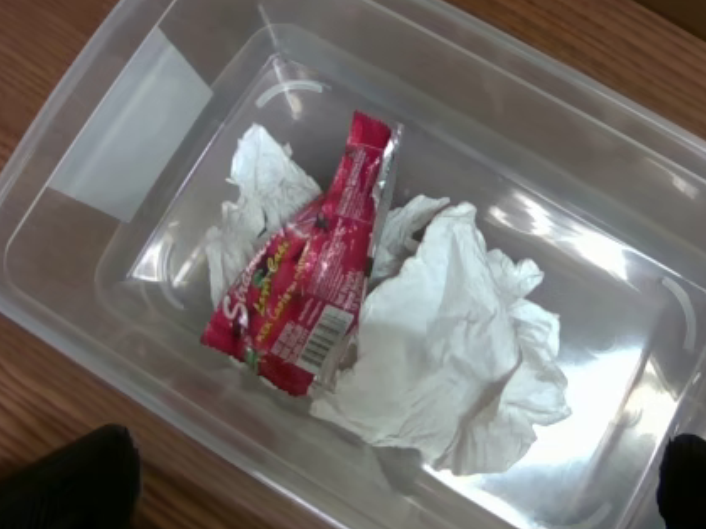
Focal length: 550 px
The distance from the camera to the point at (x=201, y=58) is 27.3 centimeters.
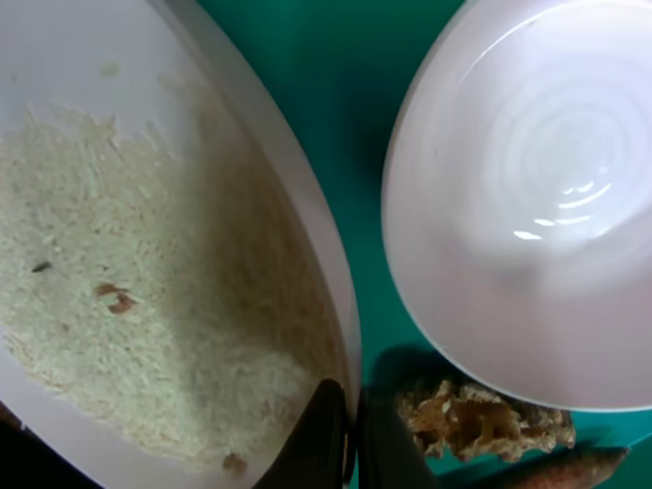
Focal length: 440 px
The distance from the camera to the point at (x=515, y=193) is 13.6 centimeters.
